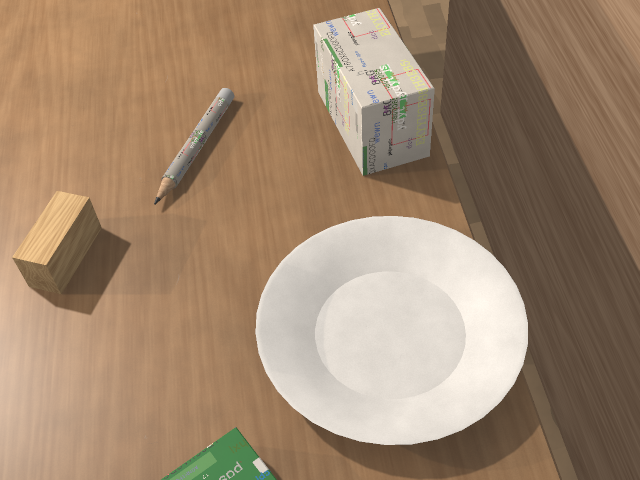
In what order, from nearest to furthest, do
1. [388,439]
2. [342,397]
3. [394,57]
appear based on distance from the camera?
[388,439], [342,397], [394,57]

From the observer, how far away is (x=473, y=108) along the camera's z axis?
1601mm

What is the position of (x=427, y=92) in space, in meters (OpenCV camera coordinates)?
(0.084, -0.116, 0.632)

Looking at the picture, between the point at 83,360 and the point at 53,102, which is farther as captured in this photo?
the point at 53,102

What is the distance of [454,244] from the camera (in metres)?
0.61

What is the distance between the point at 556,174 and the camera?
1.20 m

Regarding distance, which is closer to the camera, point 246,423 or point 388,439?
point 388,439

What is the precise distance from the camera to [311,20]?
0.82 meters

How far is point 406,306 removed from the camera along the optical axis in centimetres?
59.0

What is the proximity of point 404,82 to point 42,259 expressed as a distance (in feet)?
1.01

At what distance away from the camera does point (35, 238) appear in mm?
607

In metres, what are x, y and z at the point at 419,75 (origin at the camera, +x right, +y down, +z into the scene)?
(0.079, -0.131, 0.641)

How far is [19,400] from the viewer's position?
1.847 ft

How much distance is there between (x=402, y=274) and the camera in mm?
609

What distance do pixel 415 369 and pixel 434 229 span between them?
0.12 meters

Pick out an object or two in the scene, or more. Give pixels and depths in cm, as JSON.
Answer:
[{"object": "block", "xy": [57, 242], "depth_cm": 60.4}, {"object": "box", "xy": [374, 90], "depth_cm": 63.3}]

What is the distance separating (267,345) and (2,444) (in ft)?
0.62

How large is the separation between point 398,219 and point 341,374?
134mm
